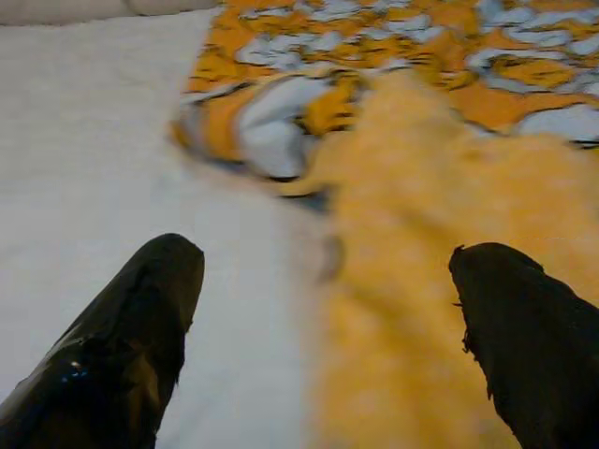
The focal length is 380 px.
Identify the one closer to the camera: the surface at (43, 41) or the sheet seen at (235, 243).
The sheet seen at (235, 243)
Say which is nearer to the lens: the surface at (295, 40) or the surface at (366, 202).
The surface at (366, 202)
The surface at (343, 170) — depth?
Around 282mm
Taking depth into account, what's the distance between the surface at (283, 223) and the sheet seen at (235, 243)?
Around 46mm
